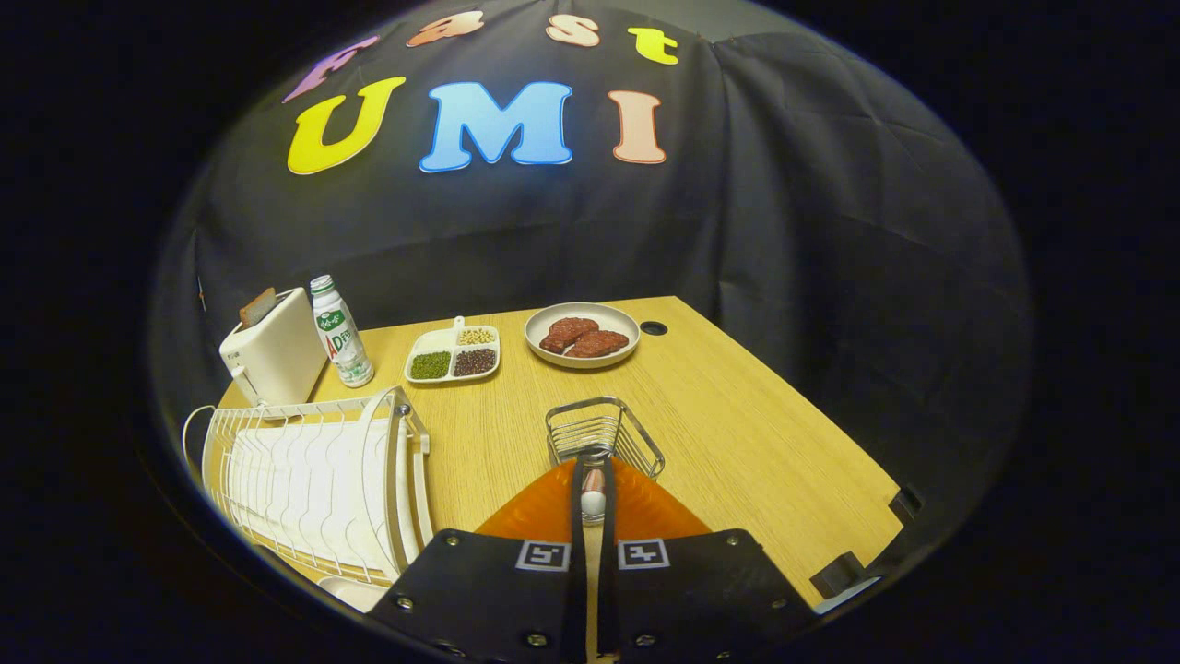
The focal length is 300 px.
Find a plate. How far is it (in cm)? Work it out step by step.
Position in the image: (612, 321)
Edges: (525, 335), (639, 335)
Apparent size = 639 - 525 = 114 px
True size ≈ 18.9 cm
Distance from the camera = focal length * true size / apparent size = 300 * 18.9 / 114 = 49.7 cm
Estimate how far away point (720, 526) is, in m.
0.214
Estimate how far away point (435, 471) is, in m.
0.265
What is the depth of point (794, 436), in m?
0.305
